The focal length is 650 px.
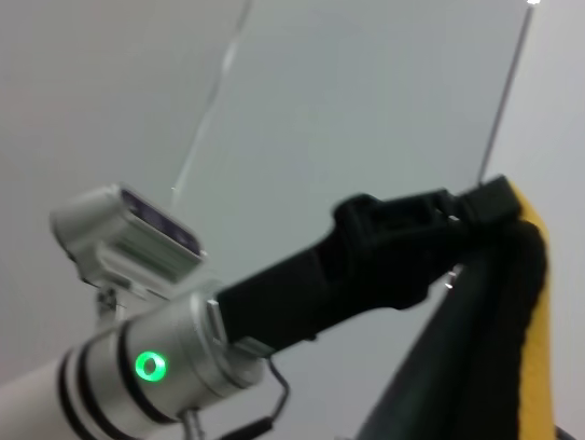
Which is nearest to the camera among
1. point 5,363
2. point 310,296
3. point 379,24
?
point 310,296

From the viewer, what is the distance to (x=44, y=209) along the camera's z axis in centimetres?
67.9

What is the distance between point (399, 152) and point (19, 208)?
0.463 metres

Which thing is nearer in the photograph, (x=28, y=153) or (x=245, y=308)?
(x=245, y=308)

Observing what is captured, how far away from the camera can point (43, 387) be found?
0.999 ft

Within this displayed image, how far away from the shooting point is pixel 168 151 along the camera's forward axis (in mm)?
737

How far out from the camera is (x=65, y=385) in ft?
0.972

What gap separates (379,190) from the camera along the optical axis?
846 mm

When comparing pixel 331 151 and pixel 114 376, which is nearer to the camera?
pixel 114 376

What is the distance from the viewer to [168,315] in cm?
28.5

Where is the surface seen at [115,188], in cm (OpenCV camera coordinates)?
(-8.7, -1.6, 32.6)

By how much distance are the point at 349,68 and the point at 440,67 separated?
0.467 feet

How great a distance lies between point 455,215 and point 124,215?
0.162 metres

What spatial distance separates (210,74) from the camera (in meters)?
0.762

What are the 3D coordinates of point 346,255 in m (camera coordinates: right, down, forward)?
(0.021, 0.014, 0.253)

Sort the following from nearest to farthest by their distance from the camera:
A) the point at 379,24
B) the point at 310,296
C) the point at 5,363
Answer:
1. the point at 310,296
2. the point at 5,363
3. the point at 379,24

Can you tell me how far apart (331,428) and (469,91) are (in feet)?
1.625

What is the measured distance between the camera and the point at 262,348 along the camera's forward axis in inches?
11.41

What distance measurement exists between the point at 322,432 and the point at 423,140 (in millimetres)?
403

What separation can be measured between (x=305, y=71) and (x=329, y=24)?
72mm

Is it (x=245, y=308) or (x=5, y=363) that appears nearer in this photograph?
(x=245, y=308)

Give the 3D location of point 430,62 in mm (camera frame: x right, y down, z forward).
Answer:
(188, -215, 891)

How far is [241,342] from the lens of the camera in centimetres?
28.3
